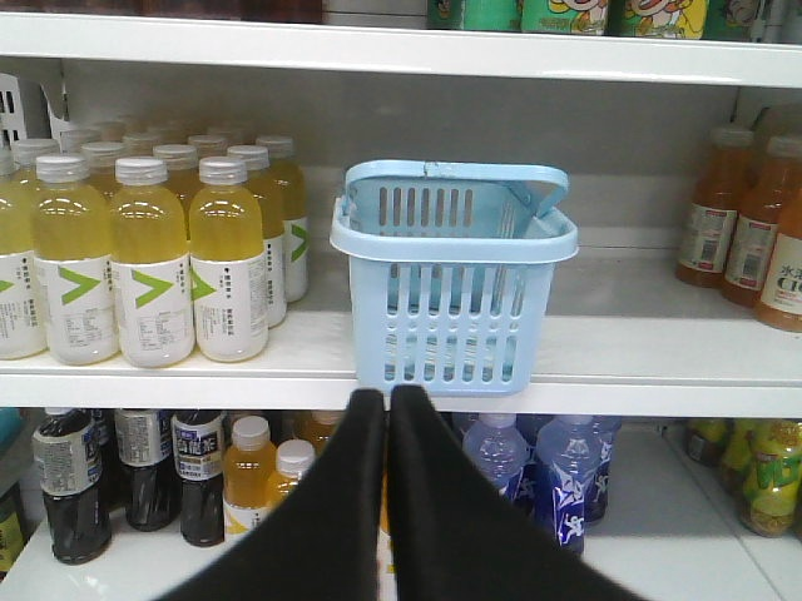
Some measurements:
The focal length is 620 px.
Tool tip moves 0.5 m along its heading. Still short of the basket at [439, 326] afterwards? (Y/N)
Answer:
N
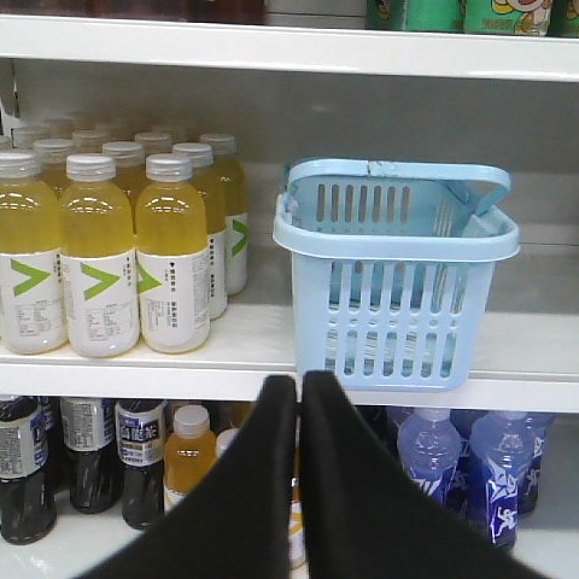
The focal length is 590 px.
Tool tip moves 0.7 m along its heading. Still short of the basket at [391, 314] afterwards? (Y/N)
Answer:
N
